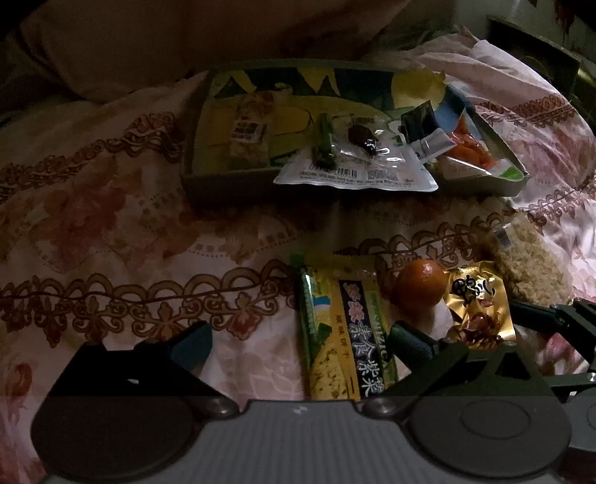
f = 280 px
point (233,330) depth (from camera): 15 centimeters.
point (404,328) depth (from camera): 12 centimeters.
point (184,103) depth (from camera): 25 centimeters.
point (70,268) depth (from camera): 14 centimeters.
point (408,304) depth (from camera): 16 centimeters.
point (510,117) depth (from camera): 30 centimeters.
